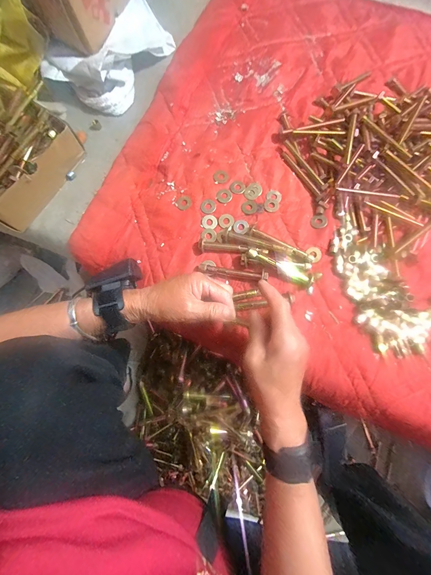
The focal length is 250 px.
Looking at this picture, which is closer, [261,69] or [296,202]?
[296,202]

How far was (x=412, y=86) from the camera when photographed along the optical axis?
0.459 metres

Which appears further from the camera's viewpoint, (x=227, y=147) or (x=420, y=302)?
(x=227, y=147)

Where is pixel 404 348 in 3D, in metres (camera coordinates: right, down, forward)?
(0.262, 0.084, 0.340)

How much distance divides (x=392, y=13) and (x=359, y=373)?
0.713m

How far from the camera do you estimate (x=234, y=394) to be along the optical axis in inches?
19.76

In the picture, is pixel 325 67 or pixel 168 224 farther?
pixel 325 67

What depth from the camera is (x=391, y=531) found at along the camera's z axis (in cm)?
36.9

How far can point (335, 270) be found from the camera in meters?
0.374

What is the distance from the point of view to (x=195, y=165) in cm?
41.2

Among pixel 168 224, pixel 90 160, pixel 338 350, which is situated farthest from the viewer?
pixel 90 160

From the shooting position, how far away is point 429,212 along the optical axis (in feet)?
1.309

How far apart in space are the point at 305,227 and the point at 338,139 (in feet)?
0.541

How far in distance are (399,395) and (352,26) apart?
0.689m

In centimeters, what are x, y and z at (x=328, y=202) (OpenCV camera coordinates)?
(18.1, -13.6, 39.4)

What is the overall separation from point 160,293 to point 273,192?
0.258m

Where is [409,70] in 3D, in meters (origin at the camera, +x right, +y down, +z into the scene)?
(0.366, -0.409, 0.464)

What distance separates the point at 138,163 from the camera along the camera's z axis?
412 millimetres

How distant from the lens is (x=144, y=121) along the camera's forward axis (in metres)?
0.432

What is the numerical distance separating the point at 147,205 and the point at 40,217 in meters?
0.181

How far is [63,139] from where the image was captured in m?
0.369

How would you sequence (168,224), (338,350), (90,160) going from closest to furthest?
(338,350) < (168,224) < (90,160)

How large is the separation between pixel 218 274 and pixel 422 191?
35.0 cm
